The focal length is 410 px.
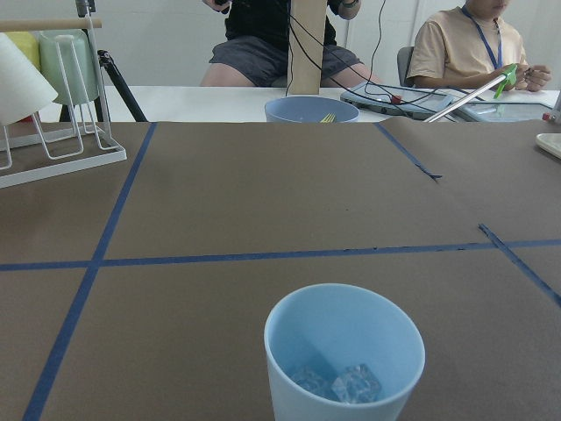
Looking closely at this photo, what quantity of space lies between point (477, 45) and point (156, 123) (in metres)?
1.46

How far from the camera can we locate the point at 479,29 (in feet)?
5.39

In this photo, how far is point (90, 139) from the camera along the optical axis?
613 mm

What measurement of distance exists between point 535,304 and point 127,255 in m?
0.36

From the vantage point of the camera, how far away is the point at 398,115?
1.14 meters

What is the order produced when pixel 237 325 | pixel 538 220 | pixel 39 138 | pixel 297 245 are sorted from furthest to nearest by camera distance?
pixel 39 138, pixel 538 220, pixel 297 245, pixel 237 325

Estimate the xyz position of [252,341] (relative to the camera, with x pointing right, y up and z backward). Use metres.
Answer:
(-0.021, -0.095, -0.300)

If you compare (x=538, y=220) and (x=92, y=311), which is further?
(x=538, y=220)

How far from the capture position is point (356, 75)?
4.781 feet

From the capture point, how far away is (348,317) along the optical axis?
23.6cm

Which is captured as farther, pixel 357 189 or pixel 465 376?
pixel 357 189

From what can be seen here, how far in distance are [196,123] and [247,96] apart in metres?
0.60

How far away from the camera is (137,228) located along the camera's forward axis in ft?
1.38

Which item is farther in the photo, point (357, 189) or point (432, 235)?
point (357, 189)

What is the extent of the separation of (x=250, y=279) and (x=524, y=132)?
0.64 meters

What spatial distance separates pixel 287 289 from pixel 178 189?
0.22 meters

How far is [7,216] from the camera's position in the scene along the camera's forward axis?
16.95 inches

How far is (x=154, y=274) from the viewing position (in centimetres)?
36.0

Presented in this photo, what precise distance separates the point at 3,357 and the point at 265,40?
56.45 inches

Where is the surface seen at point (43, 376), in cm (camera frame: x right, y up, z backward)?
(-15.6, -10.7, -26.6)

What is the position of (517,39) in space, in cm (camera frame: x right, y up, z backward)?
(100.7, 74.1, -172.7)

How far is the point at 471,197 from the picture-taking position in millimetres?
514

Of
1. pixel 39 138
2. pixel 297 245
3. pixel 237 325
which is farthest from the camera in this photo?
pixel 39 138
